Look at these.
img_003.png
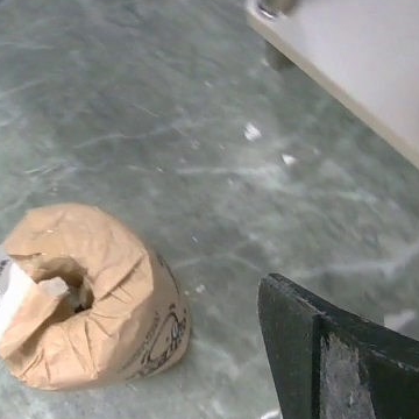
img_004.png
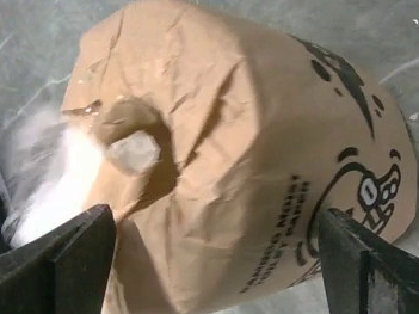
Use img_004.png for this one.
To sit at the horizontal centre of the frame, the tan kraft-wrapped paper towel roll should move left.
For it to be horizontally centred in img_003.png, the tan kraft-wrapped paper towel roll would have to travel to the right.
